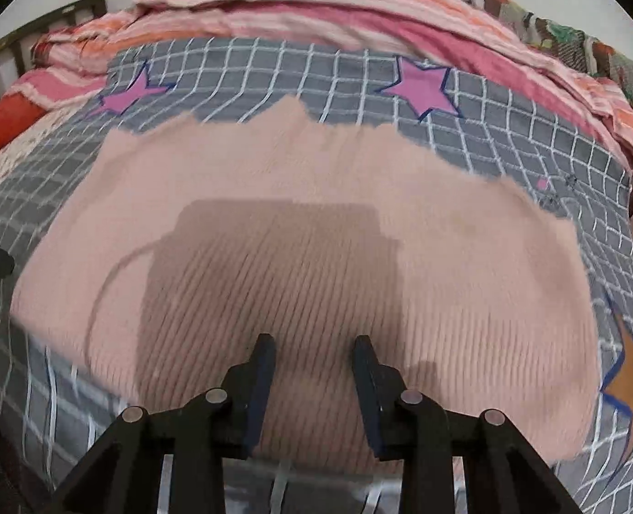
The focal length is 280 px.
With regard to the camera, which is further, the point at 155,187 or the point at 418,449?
the point at 155,187

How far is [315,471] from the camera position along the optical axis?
0.314ft

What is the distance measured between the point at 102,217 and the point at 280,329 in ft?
0.456

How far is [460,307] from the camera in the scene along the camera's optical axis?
12.7cm

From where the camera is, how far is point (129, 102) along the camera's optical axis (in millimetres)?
324

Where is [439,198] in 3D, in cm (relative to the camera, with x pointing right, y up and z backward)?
(8.5, 4.2, -18.2)

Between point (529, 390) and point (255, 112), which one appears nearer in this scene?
point (529, 390)

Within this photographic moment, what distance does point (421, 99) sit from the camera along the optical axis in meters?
0.319

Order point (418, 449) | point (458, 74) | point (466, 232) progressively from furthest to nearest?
1. point (458, 74)
2. point (466, 232)
3. point (418, 449)

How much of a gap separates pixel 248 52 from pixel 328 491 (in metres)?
0.489

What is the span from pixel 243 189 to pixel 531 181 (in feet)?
1.044

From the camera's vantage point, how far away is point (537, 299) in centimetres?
12.9

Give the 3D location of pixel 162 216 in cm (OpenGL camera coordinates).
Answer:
(-9.2, 2.6, -15.1)

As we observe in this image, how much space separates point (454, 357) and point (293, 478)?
90 mm

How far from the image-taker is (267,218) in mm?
156

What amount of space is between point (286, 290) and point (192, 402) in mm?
70

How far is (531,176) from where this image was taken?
0.263 m

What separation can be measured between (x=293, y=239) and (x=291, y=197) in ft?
0.113

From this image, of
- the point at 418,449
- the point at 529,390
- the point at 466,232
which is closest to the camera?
the point at 418,449

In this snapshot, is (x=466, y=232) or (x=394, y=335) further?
(x=466, y=232)

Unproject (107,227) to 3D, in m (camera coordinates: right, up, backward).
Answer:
(-0.130, 0.021, -0.141)

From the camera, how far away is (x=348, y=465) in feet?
0.306

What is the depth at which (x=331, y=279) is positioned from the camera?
0.441ft
